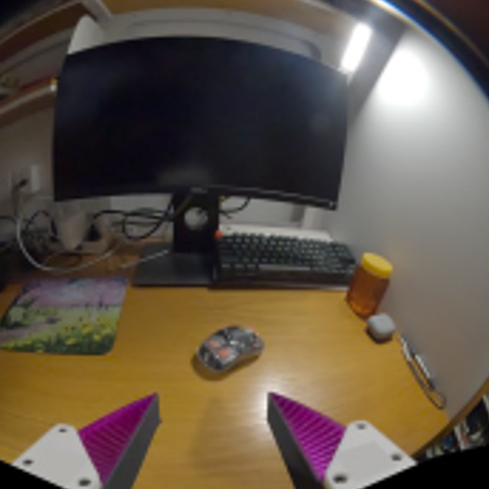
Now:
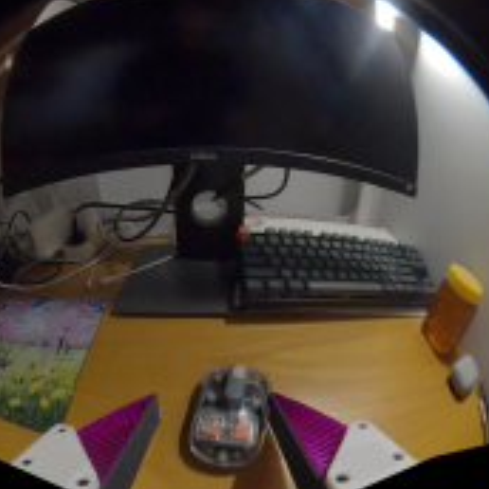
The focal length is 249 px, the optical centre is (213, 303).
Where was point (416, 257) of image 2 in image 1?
[344, 250]
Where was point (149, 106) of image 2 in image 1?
[168, 156]
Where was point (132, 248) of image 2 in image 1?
[137, 245]
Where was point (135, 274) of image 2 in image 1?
[143, 262]
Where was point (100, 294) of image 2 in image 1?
[120, 274]
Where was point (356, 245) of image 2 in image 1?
[295, 243]
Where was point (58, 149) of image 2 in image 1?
[105, 174]
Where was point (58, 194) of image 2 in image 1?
[76, 200]
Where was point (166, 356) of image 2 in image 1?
[174, 307]
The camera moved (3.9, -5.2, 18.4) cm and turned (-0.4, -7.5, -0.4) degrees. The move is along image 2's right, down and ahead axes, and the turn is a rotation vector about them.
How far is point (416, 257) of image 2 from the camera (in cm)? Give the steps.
In image 1: (344, 250)
Lens distortion: too large to triangulate
Estimated depth ≈ 33.8 cm
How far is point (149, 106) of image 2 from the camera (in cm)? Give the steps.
In image 1: (168, 156)
Lens distortion: too large to triangulate
Estimated depth ≈ 18.5 cm
